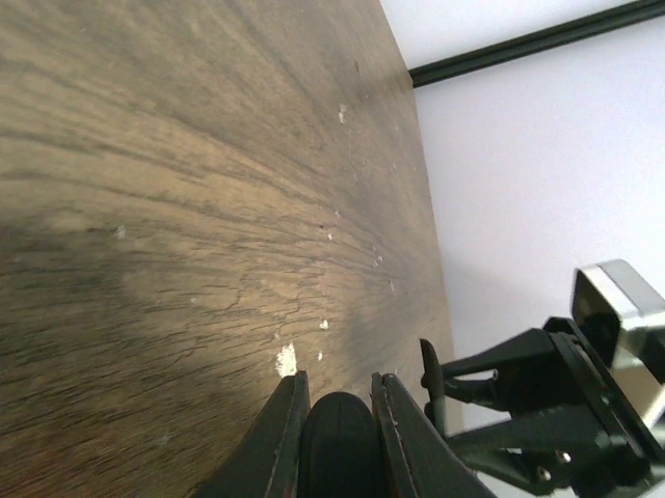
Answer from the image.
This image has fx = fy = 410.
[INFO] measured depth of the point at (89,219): 89 millimeters.
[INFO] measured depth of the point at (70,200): 85 millimeters.
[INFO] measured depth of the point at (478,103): 793 millimeters.
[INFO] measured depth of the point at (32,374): 73 millimeters.
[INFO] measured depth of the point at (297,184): 198 millimeters.
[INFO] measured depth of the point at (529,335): 252 millimeters.
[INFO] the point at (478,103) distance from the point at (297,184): 714 millimeters.
